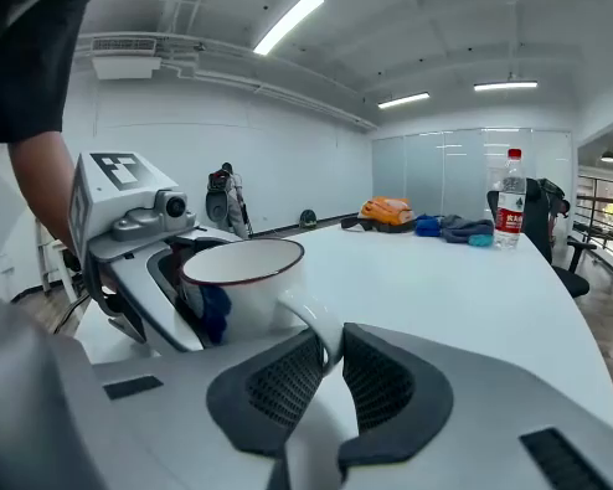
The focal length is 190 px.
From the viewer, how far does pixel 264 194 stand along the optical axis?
382.7 cm

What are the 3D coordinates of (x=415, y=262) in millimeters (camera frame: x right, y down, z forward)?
(204, 35, 320)

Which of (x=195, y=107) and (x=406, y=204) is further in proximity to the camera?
(x=195, y=107)

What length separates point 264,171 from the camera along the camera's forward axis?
3.73 meters

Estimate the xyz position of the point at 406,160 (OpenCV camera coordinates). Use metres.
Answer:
(2.730, -2.346, 4.445)

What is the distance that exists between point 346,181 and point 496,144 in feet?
13.15

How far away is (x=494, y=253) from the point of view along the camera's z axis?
0.929ft

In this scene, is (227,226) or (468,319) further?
(227,226)

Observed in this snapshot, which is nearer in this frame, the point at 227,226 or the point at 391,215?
the point at 391,215

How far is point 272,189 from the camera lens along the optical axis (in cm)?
389.6

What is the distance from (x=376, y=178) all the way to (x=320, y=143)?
208.5cm

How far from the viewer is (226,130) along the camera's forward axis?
3.12m

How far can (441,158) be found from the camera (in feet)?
12.27

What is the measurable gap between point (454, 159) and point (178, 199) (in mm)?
5410

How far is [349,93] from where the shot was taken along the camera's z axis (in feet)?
12.71

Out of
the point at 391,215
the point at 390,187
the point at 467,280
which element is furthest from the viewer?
the point at 390,187

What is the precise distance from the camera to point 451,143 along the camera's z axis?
345.3cm

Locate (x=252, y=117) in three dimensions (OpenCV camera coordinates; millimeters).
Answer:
(-1156, -2544, 3311)

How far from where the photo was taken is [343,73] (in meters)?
3.59

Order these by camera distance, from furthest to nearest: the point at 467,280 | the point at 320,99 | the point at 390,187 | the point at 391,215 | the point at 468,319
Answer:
the point at 390,187, the point at 320,99, the point at 391,215, the point at 467,280, the point at 468,319

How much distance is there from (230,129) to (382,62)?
371.6 centimetres

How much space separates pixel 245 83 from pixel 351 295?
3.99m

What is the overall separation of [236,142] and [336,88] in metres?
2.82
